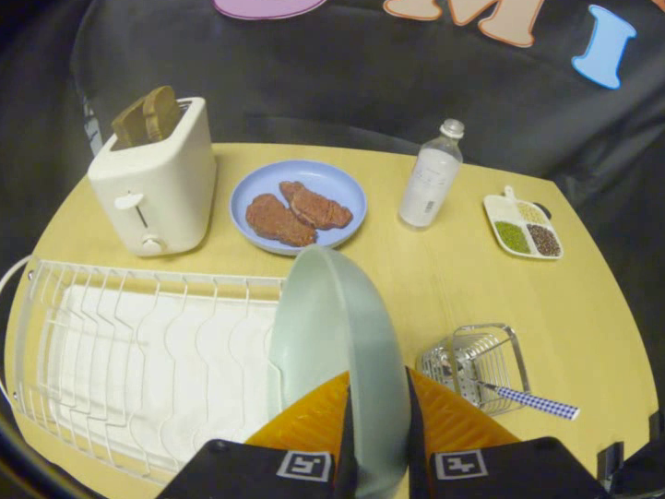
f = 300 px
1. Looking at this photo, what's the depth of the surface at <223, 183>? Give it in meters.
0.488 meters
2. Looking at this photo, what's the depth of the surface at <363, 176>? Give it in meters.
0.535 meters
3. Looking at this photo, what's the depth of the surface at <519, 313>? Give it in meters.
0.362 meters
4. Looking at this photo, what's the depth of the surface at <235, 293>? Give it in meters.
0.340 meters
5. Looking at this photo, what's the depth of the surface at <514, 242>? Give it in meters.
0.436 meters
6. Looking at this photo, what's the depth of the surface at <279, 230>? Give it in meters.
0.408 meters
